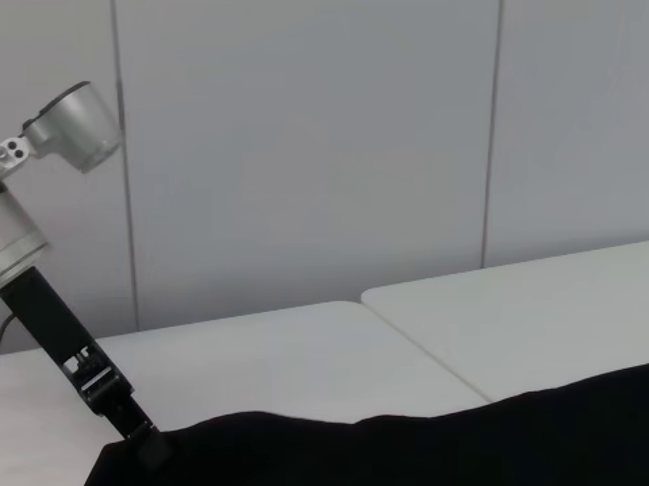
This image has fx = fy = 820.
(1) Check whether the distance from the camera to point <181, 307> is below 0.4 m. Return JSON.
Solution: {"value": false}
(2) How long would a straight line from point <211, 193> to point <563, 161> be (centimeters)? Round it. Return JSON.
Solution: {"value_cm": 41}
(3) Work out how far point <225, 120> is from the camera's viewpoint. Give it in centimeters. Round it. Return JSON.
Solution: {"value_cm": 79}
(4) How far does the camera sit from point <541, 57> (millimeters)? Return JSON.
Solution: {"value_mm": 880}
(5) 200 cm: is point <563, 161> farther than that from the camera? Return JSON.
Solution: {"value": false}
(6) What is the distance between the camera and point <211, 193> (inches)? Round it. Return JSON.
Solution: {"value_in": 32}
